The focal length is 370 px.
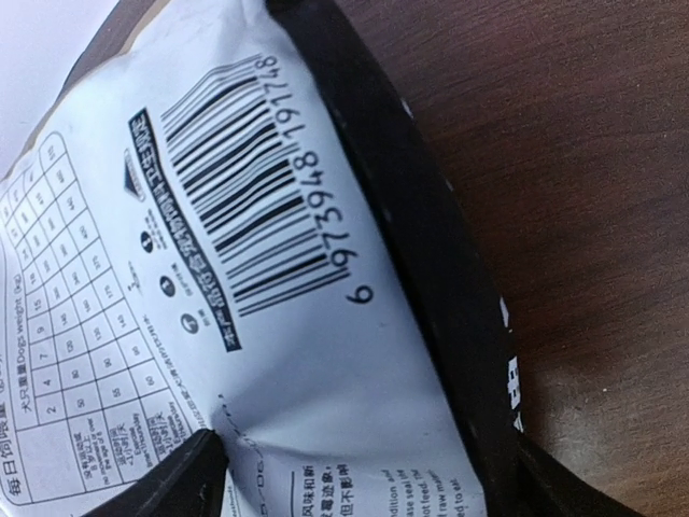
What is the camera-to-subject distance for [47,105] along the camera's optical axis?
17.39 inches

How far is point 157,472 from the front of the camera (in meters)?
0.07

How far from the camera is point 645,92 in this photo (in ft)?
0.36

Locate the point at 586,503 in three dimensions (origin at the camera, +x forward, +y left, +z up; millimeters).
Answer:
(49, -46, -48)

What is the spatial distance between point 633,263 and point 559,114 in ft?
0.23

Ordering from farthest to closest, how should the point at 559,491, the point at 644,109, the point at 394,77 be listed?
the point at 394,77, the point at 644,109, the point at 559,491

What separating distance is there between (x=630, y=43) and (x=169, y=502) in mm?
226

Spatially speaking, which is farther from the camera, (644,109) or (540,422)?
(540,422)

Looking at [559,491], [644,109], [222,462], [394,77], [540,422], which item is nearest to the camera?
[559,491]

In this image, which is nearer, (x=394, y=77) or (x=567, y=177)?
(x=567, y=177)

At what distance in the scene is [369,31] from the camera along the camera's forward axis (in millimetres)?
168

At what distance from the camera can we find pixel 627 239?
0.12 meters

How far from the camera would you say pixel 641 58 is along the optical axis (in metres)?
0.11

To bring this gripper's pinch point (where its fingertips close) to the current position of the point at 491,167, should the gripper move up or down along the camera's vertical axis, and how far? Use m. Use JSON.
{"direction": "up", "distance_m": 0.092}

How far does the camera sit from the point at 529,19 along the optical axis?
130mm

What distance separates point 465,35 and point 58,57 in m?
0.58

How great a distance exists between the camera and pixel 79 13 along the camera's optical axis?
0.32 m

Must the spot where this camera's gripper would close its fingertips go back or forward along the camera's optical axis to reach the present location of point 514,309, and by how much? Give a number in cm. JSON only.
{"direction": "forward", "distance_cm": 5.2}

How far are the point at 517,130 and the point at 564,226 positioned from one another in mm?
45

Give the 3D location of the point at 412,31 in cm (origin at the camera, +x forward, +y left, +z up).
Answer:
(15.7, -3.1, 11.2)

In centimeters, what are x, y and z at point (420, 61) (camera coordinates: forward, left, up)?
(15.7, -3.4, 9.3)

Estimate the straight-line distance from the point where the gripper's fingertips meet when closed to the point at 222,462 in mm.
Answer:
38

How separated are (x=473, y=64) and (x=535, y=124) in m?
0.04

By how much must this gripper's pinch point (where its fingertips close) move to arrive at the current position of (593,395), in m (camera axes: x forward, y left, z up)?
(0.034, -0.104, -0.006)

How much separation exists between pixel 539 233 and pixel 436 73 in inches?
3.39

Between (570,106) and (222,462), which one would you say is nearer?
(222,462)

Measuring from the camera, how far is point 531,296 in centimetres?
14.0
